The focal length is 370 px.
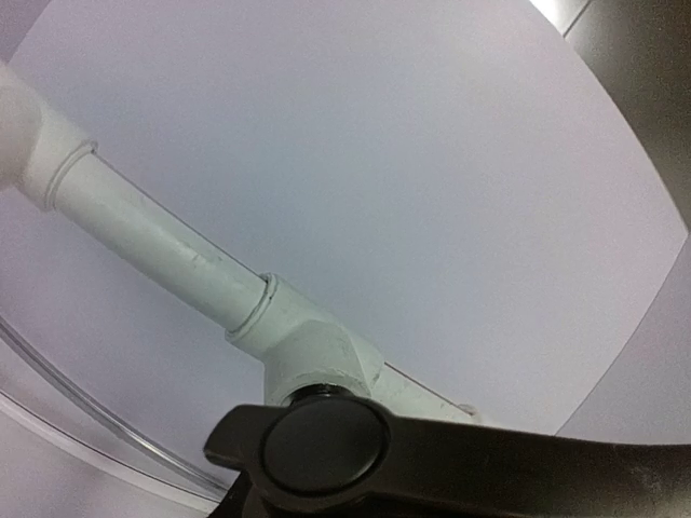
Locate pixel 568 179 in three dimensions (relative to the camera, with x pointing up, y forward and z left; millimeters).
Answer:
(127, 504, -366)

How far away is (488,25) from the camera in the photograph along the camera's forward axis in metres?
0.441

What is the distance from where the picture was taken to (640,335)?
1.894 ft

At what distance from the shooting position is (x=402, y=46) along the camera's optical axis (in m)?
0.435

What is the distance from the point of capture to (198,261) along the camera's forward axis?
129 millimetres

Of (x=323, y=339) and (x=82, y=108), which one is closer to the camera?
(x=323, y=339)

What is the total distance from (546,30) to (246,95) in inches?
18.79

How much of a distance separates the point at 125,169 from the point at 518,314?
607 millimetres

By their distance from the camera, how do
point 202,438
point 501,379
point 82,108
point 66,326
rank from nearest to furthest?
point 82,108 → point 66,326 → point 202,438 → point 501,379

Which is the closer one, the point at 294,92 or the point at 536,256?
the point at 294,92

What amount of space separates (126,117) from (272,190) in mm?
220

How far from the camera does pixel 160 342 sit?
47.1cm

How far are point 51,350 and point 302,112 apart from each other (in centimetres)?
51.6

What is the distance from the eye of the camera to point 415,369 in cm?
53.1

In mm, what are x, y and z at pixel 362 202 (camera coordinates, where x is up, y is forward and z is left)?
(73, 470, -31)

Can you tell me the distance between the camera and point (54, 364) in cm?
45.2

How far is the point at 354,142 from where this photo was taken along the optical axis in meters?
0.453

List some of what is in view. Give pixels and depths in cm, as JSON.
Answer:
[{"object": "white tee fitting", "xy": [308, 351], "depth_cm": 12.5}]
